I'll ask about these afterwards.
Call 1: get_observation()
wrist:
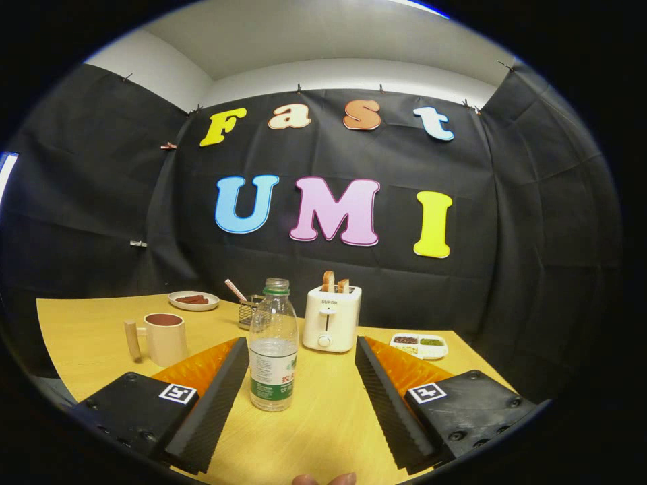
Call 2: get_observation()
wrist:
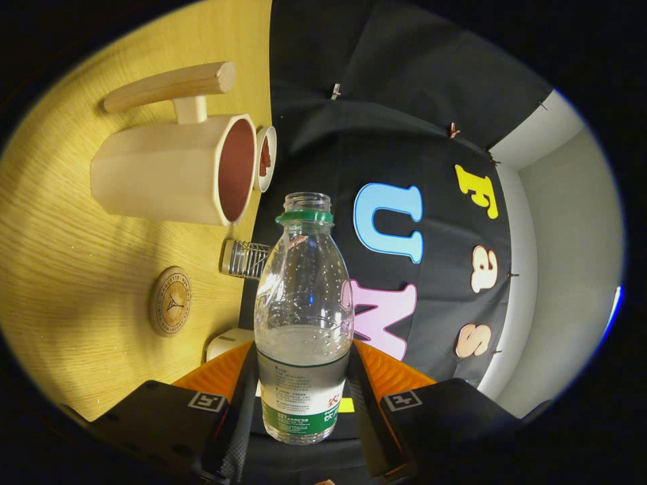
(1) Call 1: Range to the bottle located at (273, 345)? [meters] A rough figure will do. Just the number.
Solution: 0.22
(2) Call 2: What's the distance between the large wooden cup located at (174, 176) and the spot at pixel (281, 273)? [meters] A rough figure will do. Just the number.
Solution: 0.08
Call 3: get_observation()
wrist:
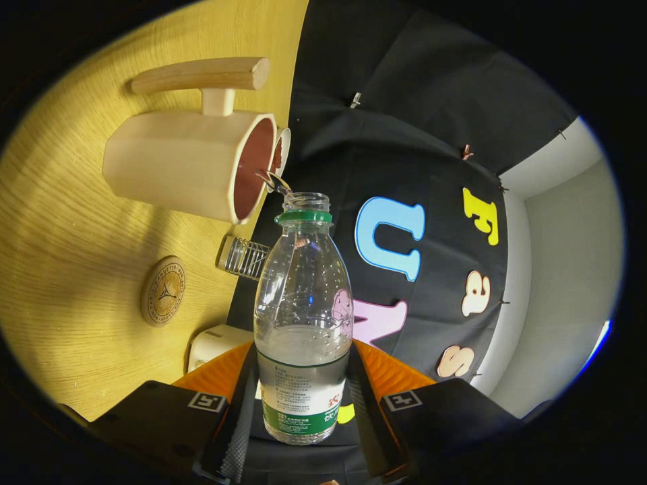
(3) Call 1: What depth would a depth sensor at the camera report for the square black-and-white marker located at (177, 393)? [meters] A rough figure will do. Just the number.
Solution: 0.05
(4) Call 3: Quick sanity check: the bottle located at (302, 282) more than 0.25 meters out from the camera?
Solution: Nope.
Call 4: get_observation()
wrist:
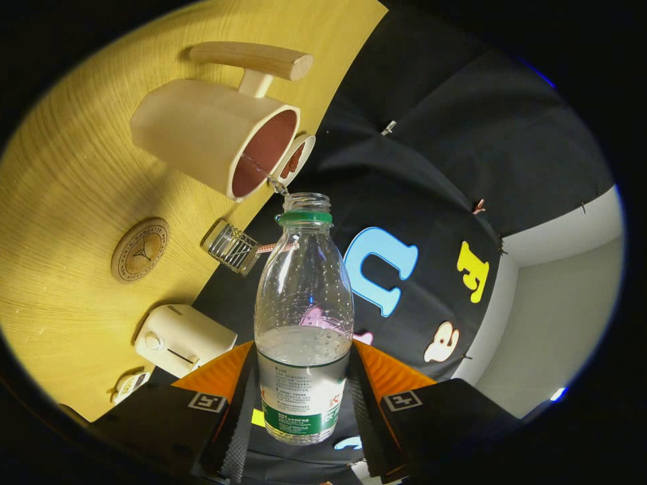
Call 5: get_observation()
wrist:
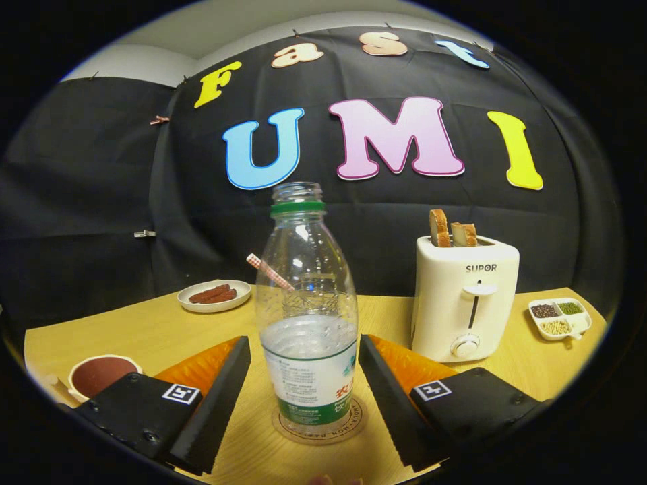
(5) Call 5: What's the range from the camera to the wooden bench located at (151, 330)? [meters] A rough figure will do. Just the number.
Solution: 0.30
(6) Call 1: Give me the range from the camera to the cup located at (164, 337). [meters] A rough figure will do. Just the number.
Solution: 0.26
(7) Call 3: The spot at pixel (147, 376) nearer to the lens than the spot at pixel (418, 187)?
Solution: Yep.
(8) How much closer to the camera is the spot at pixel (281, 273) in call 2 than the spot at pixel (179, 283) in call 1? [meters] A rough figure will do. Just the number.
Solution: 0.86
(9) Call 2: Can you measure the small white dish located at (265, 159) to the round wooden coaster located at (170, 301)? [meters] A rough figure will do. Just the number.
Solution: 0.48
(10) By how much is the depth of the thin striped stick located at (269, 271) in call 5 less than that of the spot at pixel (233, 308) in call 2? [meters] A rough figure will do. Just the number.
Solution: 0.36
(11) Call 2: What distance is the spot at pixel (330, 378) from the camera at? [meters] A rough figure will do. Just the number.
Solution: 0.10
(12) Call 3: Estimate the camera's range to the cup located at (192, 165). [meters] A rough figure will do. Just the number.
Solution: 0.09
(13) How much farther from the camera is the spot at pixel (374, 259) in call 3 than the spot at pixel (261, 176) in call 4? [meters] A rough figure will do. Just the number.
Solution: 0.61
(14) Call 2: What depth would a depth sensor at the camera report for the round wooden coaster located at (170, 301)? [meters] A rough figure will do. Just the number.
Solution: 0.20
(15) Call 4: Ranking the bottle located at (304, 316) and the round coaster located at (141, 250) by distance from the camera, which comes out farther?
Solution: round coaster
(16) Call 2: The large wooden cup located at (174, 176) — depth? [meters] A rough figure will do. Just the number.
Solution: 0.09
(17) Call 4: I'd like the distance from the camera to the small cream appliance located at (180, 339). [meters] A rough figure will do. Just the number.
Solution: 0.26
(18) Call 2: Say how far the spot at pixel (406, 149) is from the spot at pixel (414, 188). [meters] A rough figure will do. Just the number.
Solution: 0.24
